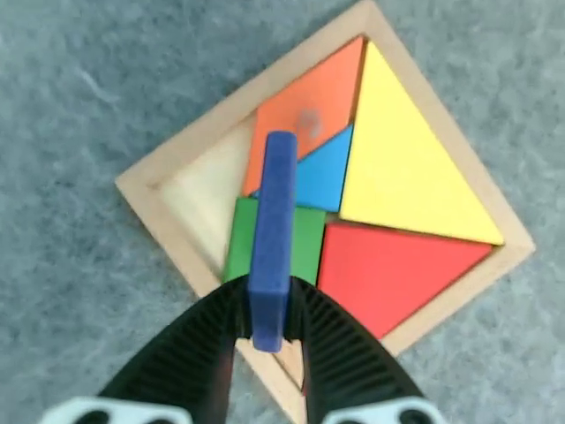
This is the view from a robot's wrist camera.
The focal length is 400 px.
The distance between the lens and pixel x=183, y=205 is 159 mm.
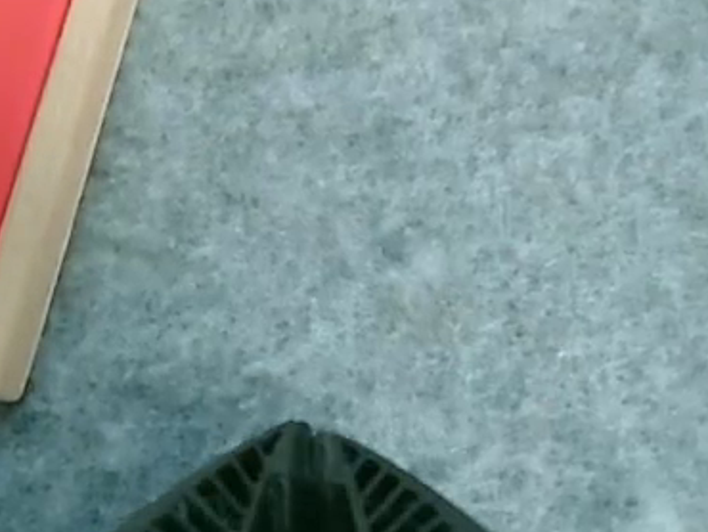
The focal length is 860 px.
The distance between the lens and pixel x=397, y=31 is 180 mm.
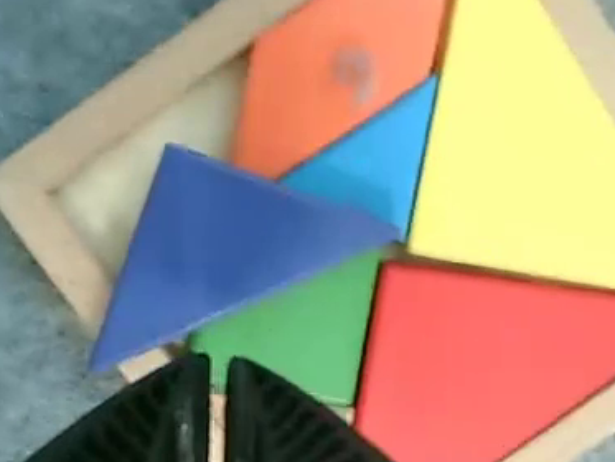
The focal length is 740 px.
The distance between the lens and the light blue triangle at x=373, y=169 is 151 mm.
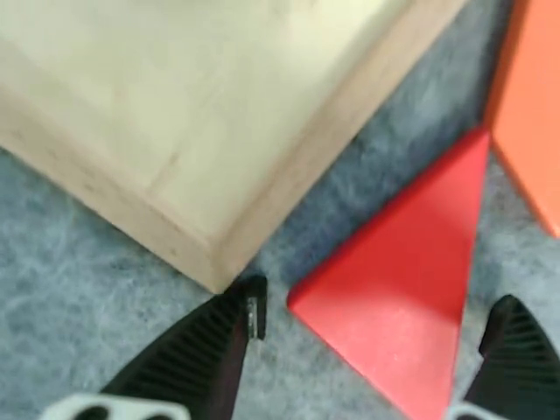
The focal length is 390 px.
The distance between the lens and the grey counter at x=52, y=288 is 117 mm.
